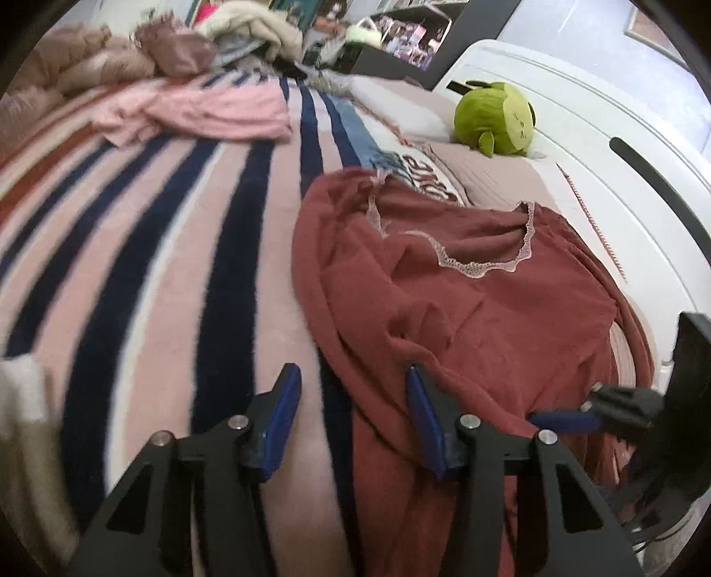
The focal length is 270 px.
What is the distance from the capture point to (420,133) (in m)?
0.582

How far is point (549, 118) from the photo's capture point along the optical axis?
559mm

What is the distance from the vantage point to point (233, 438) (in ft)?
0.227

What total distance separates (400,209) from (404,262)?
3.61 inches

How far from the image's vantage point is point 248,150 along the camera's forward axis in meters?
0.284

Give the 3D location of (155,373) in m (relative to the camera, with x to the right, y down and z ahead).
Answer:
(-0.097, 0.037, 0.103)

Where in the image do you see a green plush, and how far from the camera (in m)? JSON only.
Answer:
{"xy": [493, 118], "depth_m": 0.457}

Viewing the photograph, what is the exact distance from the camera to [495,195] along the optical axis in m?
0.406

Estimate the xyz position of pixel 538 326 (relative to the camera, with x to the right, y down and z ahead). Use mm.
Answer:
(177, 27, 218)

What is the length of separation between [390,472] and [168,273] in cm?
16.8

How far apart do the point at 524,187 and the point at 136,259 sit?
24.22 inches

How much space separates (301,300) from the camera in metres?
0.160

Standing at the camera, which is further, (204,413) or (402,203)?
(402,203)

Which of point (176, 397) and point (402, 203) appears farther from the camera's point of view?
point (402, 203)

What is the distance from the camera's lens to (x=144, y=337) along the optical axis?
110 millimetres

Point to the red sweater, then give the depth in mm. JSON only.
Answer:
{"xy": [467, 310], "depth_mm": 201}

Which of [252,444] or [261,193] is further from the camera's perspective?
[261,193]

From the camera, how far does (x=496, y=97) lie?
1.502 feet

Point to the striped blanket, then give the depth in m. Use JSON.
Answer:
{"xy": [155, 248], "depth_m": 0.147}

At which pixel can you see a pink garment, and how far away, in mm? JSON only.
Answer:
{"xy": [208, 111], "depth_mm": 255}

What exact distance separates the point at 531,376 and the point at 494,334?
1.98 inches
